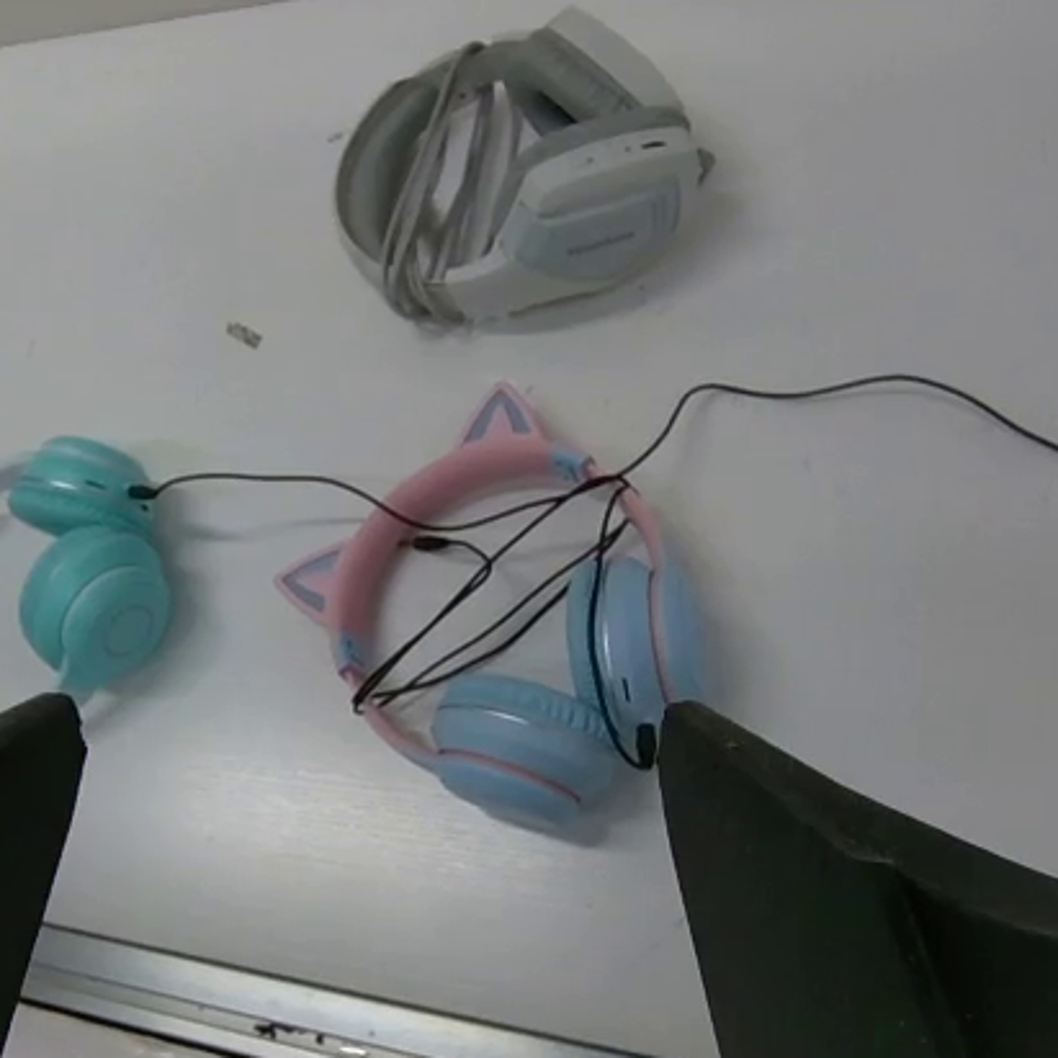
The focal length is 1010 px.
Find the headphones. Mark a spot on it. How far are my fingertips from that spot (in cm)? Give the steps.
Where the fingertips would meet: pixel (363, 722), depth: about 14.9 cm
Headphones: pixel (595, 199), depth: about 52.5 cm
Forward = object depth - fingertip depth = 52.5 - 14.9 = 37.6 cm
Right of the fingertips: about 10.6 cm
Down from the fingertips: about -22.4 cm
Straight-line distance = sqrt(forward^2 + right^2 + down^2) = sqrt(37.6^2 + 10.6^2 + (-22.4)^2) = 45.0 cm
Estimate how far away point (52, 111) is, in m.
0.820
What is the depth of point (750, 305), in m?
0.565
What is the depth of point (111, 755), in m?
0.586
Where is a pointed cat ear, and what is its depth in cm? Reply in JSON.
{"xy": [310, 580], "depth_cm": 55.8}
